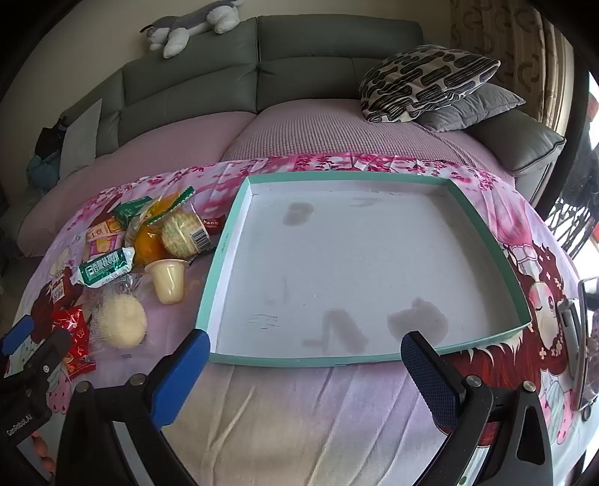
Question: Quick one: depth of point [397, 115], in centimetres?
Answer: Looks like 45.1 centimeters.

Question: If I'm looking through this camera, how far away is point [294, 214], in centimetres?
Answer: 27.0 centimeters, roughly.

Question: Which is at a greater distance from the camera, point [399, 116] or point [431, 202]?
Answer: Point [399, 116], by depth.

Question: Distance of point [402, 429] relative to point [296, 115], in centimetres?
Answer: roughly 69.0 centimeters

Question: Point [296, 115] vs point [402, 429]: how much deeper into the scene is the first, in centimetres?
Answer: My estimate is 42.7 centimeters.

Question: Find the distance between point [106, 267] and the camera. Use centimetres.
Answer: Roughly 16.5 centimeters.

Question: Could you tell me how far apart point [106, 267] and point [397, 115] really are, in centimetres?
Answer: 63.5 centimeters or so.

